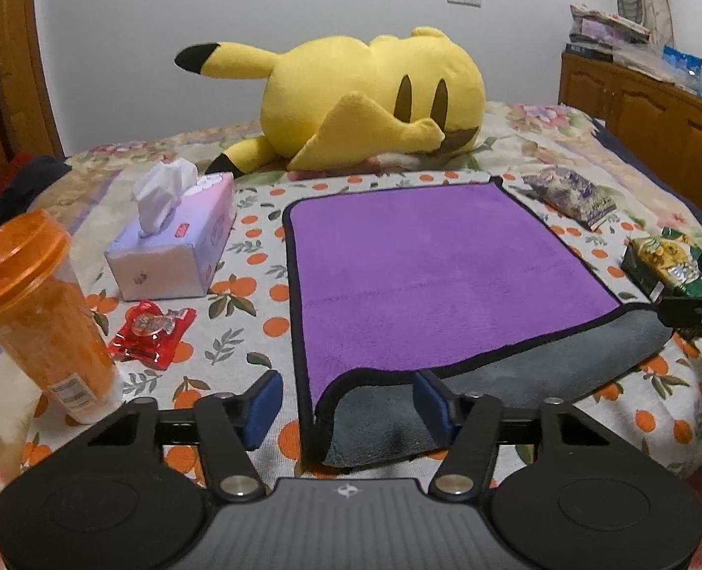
How far away does pixel (x=297, y=518) sit from the point where this was shot, in cm?

approx. 5.0 cm

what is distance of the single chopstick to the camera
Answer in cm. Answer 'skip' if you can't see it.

skip

is there a yellow plush toy here
Reply YES or NO.

YES

Give a pixel on the tissue box, and its distance along the optical axis in cm. Answer 'skip' if you can't see it.

(x=175, y=248), 26.9 cm

Assess if the red packet is at a larger distance from the camera than pixel (x=300, y=471). Reply YES or NO. Answer 'skip' if you can't see it.

YES

